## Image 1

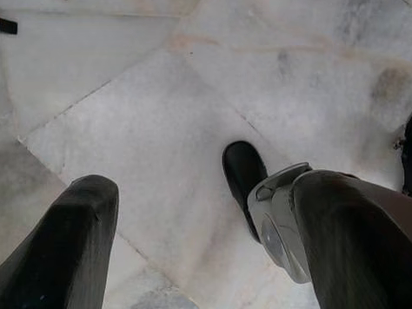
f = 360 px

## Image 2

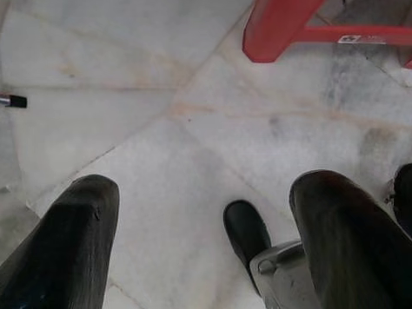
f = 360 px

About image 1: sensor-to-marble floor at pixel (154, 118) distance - 637 mm.
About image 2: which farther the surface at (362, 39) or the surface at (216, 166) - The surface at (216, 166).
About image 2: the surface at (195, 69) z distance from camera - 674 mm.
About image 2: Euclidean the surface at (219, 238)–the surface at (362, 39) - 409 mm.
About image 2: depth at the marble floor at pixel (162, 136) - 669 mm.
